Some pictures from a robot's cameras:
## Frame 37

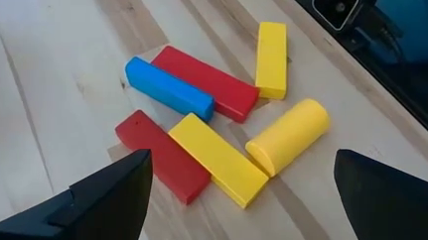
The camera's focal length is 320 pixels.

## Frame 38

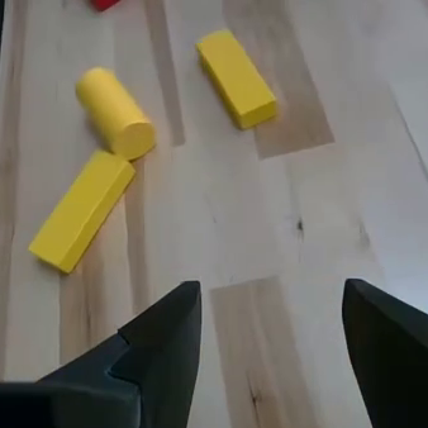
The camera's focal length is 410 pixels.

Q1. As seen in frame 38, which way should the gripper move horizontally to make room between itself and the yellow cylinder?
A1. right

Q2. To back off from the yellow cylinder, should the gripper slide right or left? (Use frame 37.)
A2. left

